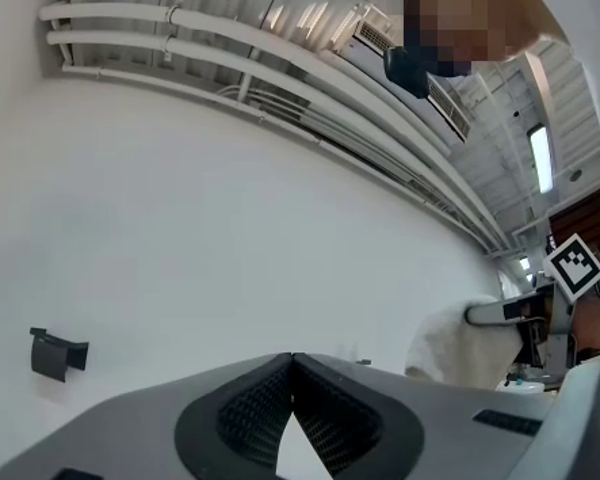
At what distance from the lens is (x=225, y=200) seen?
1.040 metres

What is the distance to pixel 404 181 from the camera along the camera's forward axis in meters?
2.172

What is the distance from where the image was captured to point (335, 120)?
1557 millimetres

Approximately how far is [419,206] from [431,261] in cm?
74.7

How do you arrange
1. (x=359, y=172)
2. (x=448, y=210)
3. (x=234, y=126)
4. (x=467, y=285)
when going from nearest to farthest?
1. (x=234, y=126)
2. (x=359, y=172)
3. (x=467, y=285)
4. (x=448, y=210)

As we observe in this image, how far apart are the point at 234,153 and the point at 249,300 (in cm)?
91.1

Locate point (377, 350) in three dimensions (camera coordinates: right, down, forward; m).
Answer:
(0.484, 0.673, 1.116)

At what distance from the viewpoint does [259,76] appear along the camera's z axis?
3.786ft

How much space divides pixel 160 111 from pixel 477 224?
158.89 inches

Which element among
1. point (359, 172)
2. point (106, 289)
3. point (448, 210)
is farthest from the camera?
point (448, 210)

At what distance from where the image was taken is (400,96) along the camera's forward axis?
1.414 m

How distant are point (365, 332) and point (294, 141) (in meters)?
1.499

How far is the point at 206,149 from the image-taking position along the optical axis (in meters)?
1.124

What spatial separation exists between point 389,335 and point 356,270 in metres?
0.495

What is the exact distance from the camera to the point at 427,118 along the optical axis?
1.541 m

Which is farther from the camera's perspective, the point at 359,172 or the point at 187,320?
the point at 359,172

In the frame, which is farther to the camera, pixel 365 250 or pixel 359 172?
pixel 359 172

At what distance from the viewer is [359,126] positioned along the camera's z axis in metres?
1.496

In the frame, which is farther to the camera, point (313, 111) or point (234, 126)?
point (313, 111)

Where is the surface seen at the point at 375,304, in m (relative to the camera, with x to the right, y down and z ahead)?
(0.505, 0.419, 1.268)

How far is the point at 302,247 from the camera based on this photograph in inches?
45.72

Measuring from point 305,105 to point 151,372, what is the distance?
6.208 feet

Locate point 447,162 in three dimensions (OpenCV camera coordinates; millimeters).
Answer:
(1489, -804, 1779)
